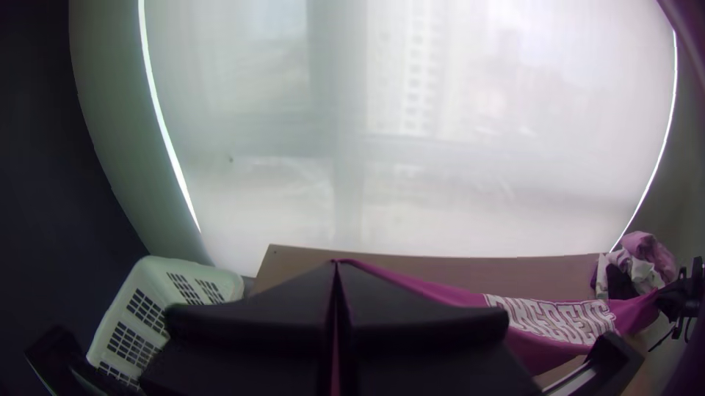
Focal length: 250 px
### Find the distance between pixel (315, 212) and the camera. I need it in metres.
0.718 metres.

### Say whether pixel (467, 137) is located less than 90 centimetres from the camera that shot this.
Yes.

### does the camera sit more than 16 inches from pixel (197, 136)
Yes.

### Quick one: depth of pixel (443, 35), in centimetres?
39.2 centimetres.

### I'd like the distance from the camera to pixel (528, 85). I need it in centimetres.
40.2 centimetres.

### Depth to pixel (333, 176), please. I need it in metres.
0.639 metres.

